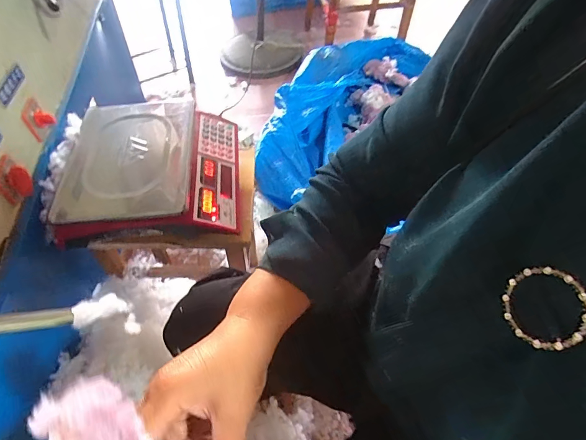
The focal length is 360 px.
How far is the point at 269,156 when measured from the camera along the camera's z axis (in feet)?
3.928

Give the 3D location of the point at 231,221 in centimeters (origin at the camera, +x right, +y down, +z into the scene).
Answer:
(-10.9, 0.3, 61.4)

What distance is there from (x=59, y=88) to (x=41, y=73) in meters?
0.049

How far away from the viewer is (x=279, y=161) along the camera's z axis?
1197 millimetres

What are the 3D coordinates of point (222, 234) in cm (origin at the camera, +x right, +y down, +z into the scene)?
(-12.8, 2.6, 63.2)

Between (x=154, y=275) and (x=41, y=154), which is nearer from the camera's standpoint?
(x=41, y=154)

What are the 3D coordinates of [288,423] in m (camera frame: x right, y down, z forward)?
(-0.013, 0.449, 0.796)

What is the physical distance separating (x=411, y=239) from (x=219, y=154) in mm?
525

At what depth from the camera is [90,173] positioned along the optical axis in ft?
1.943

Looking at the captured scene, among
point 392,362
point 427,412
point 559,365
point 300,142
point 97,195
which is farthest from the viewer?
point 300,142

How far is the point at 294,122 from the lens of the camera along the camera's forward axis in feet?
4.497

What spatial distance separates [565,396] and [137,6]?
5.489ft

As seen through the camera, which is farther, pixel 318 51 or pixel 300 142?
pixel 318 51

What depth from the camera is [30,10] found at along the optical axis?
0.604m

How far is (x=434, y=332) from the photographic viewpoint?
23.2cm

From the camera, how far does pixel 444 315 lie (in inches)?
8.87

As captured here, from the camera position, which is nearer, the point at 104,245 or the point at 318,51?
the point at 104,245

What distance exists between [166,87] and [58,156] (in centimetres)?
112.5

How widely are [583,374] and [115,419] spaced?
0.212 metres

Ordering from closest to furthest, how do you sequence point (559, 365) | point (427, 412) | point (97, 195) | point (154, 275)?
point (559, 365), point (427, 412), point (97, 195), point (154, 275)

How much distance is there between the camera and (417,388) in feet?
0.811

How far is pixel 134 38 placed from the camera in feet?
4.982
